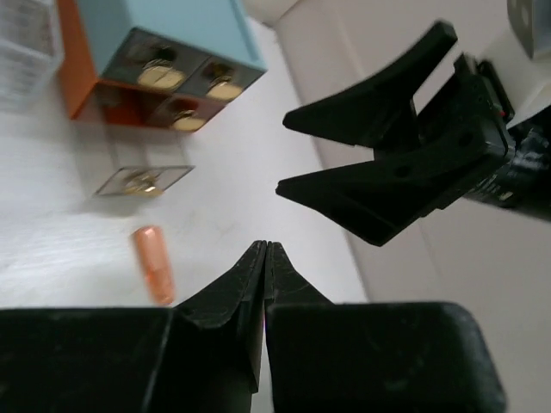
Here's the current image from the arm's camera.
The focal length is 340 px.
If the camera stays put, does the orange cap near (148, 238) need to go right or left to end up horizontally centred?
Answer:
right
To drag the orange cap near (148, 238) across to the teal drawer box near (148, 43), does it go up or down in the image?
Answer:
up
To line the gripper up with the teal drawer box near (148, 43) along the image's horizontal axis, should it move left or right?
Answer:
left
